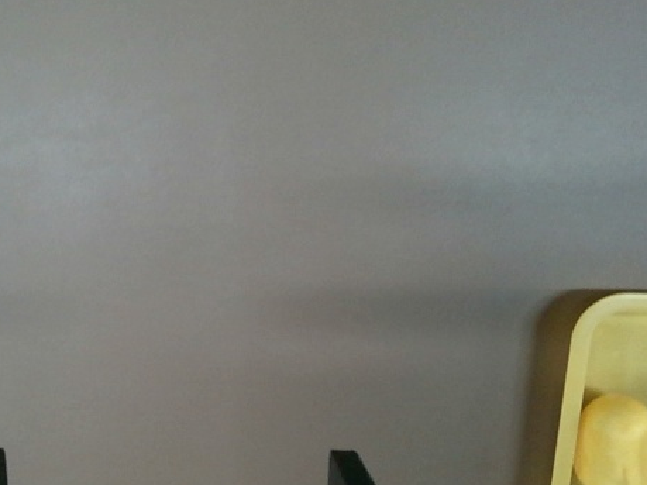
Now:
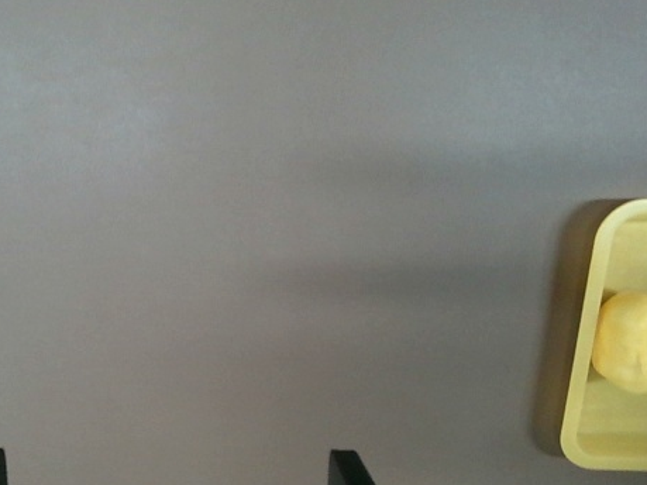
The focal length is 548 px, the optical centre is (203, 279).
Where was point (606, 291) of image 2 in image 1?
[588, 391]
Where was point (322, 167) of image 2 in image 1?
[270, 245]
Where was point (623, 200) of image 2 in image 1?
[606, 292]
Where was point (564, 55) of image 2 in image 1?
[535, 132]
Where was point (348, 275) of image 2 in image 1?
[300, 363]
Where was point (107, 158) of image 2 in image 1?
[41, 229]
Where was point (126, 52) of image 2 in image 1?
[60, 119]
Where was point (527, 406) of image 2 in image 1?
out of view
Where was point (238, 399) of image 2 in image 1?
out of view
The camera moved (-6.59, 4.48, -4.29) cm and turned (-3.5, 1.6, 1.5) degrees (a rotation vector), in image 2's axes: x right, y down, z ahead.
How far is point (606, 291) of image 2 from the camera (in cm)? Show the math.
In image 1: (588, 391)
Lens distortion: small
Corrected for the turn = (588, 391) rotated by (3.5, -1.6, -1.5) degrees = (564, 345)
Parallax in y = 345 - 291 = 54 px
Pixels from centre = 345 - 279 = 66 px
Depth = (focal length * move down - pixels from centre * move ahead) / parallax = (548 * 4.48 - 66 * (-4.29)) / 54 = (2455.04 - (-283.14)) / 54 = 2738.18 / 54 = 50.7 cm
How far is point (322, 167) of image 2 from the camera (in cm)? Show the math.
In image 1: (270, 245)
Lens distortion: small
Corrected for the turn = (270, 245) rotated by (3.5, -1.6, -1.5) degrees = (254, 210)
Parallax in x = 254 - 322 = -68 px
Pixels from centre = 254 - 203 = 51 px
Depth = (focal length * move right - pixels from centre * move ahead) / parallax = (548 * (-6.59) - 51 * (-4.29)) / (-68) = (-3611.32 - (-218.79)) / (-68) = -3392.53 / (-68) = 49.9 cm
